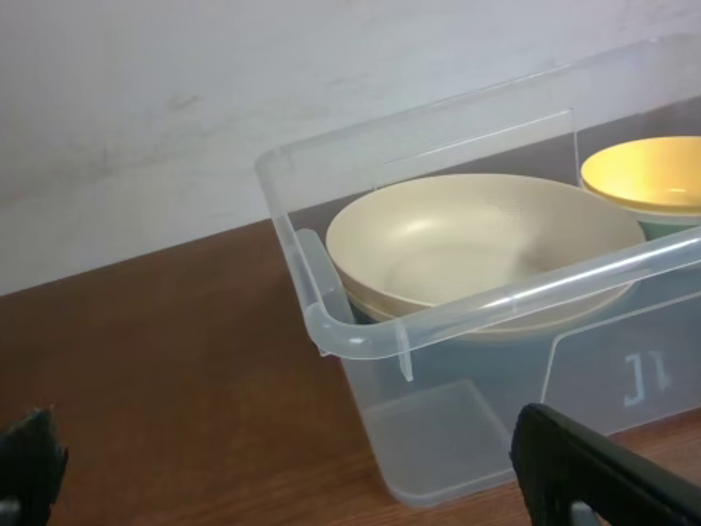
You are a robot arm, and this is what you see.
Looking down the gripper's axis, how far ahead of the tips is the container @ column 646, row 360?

110 millimetres

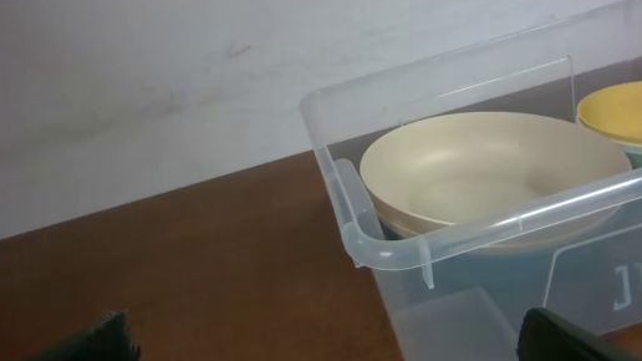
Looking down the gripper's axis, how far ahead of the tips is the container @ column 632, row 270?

110 millimetres

